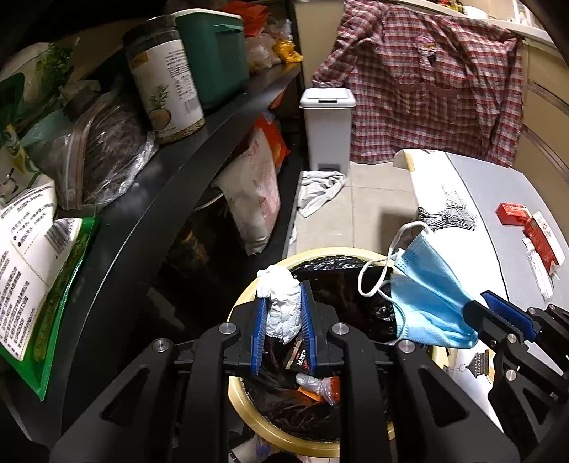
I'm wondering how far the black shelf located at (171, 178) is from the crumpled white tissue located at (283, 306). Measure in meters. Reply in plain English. 0.128 meters or so.
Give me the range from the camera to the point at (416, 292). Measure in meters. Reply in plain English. The point at (416, 292) sits about 0.135 meters away.
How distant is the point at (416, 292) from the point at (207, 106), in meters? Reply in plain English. It comes to 0.316 meters.
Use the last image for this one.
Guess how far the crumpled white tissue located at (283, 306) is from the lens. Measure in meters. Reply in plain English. 0.108 meters.
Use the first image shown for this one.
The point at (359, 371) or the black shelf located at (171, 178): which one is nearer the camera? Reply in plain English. The point at (359, 371) is the nearer one.
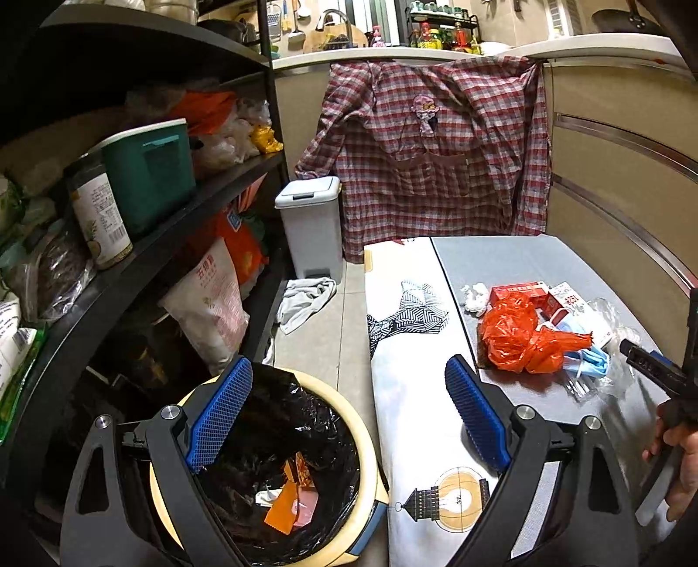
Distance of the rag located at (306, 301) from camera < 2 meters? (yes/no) Yes
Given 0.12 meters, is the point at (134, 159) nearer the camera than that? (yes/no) No
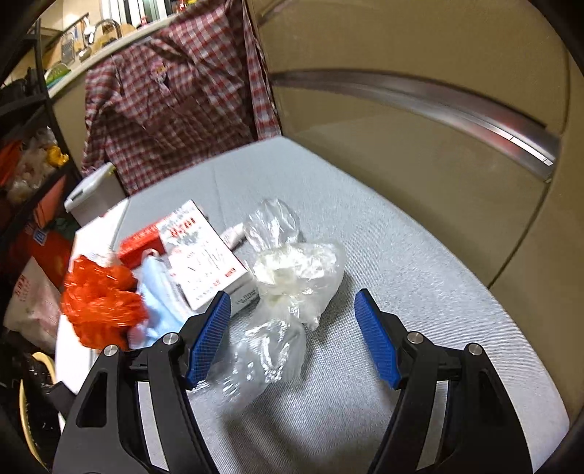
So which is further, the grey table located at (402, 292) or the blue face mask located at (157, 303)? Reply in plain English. The grey table lies farther out.
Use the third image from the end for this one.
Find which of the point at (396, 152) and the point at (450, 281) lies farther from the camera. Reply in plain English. The point at (396, 152), by depth.
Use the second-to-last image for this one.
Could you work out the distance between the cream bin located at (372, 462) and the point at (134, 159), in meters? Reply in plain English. Around 0.475 meters.
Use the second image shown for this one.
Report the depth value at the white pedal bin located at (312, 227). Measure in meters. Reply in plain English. 0.817 meters, roughly.
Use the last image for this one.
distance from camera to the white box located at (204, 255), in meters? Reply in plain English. Maybe 0.162 meters.
